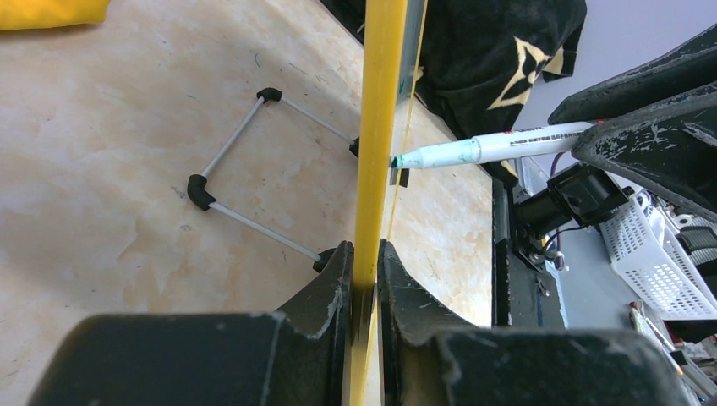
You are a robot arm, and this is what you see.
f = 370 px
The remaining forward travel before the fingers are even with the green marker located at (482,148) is 1.4 cm.
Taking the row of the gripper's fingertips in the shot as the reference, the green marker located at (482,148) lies above it.
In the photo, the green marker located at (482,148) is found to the right of the gripper.
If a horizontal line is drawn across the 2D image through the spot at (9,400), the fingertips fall above it.
